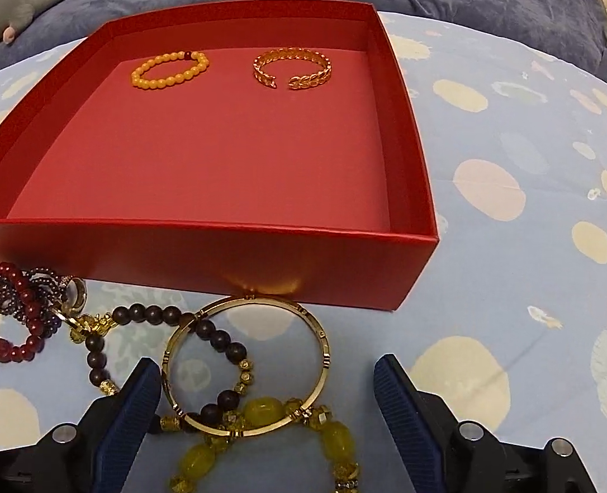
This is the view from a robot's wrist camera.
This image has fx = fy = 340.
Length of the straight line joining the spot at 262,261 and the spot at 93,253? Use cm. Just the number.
7.1

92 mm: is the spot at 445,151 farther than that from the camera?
yes

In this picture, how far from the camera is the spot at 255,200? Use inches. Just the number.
6.6

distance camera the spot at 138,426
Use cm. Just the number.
8.3

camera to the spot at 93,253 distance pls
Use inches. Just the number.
4.8

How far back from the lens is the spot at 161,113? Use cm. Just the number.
21.4

